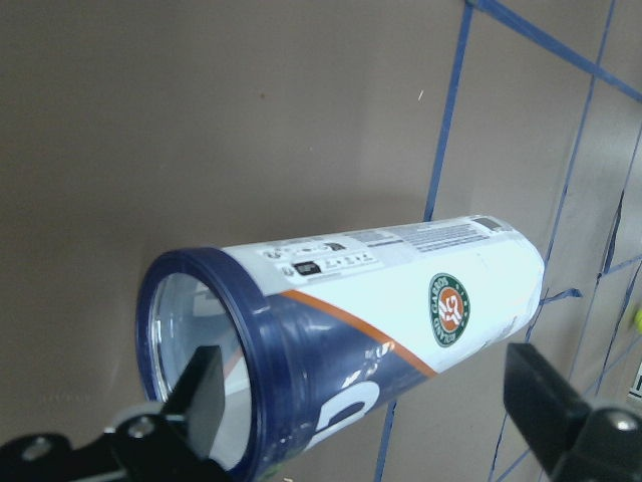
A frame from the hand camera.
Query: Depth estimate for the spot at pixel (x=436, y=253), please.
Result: Maybe 200 mm.
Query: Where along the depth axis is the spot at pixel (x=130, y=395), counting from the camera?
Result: Depth: 184 mm.
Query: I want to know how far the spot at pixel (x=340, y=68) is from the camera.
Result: Roughly 216 mm.
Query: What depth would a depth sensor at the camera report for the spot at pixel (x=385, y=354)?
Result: Somewhere near 159 mm.
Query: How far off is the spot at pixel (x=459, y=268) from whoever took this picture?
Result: Looks like 203 mm.
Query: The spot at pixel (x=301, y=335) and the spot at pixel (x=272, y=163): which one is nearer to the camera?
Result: That would be the spot at pixel (x=301, y=335).
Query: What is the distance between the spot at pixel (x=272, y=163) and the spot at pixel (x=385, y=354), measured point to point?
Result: ~95 mm
